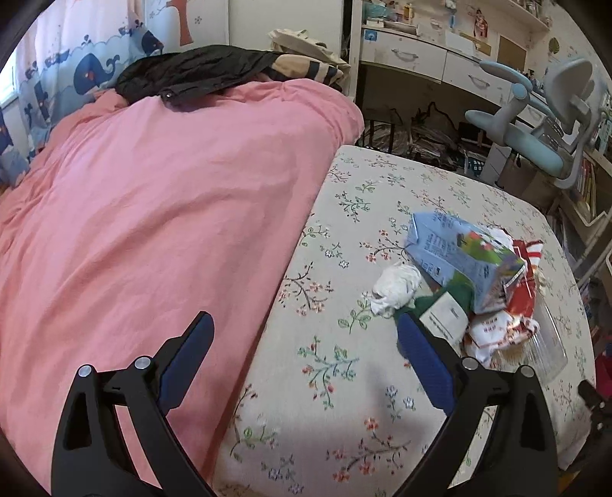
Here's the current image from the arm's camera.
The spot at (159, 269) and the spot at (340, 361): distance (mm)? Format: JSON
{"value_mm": 152}
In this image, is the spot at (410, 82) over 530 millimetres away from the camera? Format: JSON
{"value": true}
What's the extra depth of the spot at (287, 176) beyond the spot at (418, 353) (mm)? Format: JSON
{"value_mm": 208}
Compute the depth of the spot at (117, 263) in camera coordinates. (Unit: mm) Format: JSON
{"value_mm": 142}
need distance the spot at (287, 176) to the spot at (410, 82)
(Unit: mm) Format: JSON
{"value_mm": 1544}
